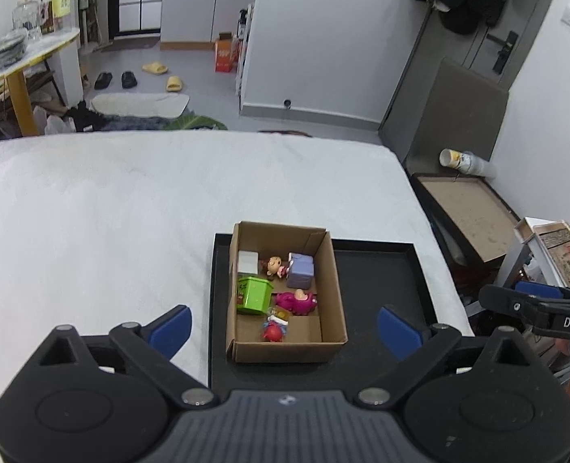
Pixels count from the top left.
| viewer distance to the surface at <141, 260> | 20.6in |
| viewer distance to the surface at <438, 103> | 33.8in |
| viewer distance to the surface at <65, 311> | 16.6in |
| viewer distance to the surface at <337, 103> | 71.2in |
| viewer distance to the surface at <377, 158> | 34.0in |
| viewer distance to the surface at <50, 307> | 16.5in |
